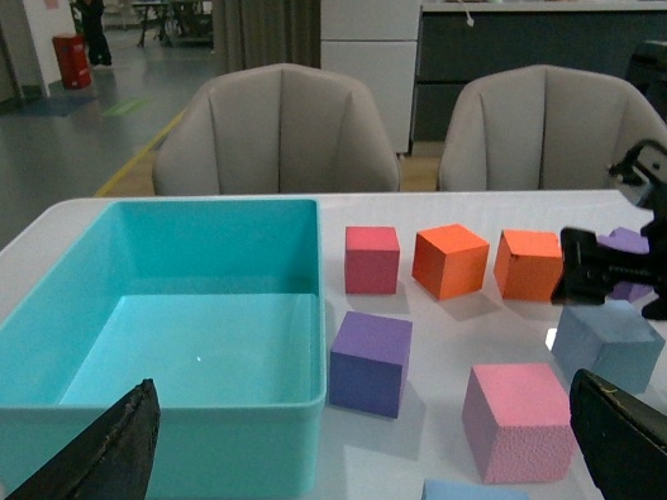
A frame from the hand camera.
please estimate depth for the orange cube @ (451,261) 55.2 cm.
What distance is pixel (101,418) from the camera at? 8.3 cm.
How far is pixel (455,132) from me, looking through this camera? 99.2 cm.
